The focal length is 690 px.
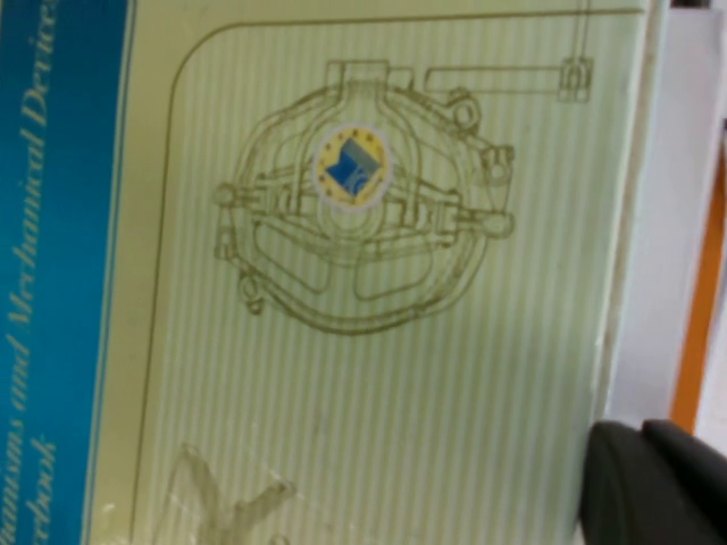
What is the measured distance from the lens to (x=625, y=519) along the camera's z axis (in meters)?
0.089

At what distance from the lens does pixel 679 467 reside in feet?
0.319

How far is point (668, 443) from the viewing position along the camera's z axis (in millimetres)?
104

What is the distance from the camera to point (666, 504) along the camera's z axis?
8.7 centimetres

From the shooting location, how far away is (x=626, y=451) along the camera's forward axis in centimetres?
10.2

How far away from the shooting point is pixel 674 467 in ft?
0.320
